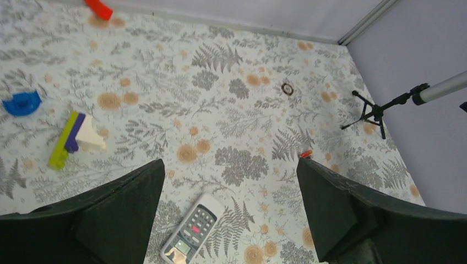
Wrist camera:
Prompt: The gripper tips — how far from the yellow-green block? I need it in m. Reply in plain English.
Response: Measured from the fingertips, the yellow-green block is 0.340 meters away.

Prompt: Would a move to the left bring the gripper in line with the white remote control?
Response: Yes

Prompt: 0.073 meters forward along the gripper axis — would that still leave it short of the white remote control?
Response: No

